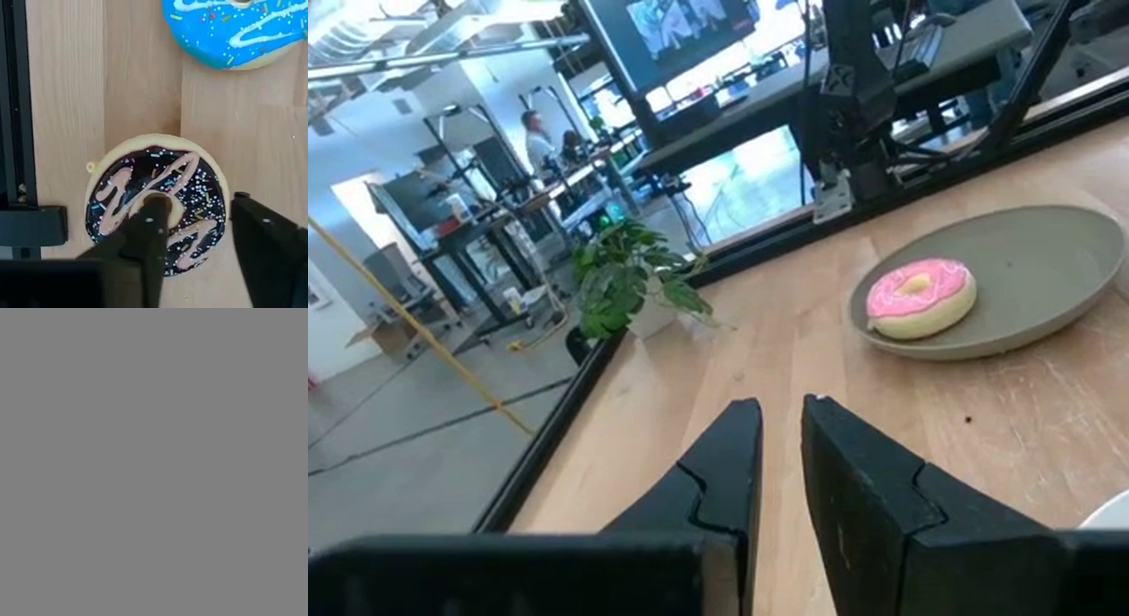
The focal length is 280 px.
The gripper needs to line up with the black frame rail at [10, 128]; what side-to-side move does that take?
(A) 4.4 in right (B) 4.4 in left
(B) 4.4 in left
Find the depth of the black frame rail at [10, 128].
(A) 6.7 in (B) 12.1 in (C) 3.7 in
(A) 6.7 in
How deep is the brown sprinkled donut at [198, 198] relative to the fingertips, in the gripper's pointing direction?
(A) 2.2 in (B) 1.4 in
(B) 1.4 in
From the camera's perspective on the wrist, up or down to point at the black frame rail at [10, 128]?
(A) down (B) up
(B) up
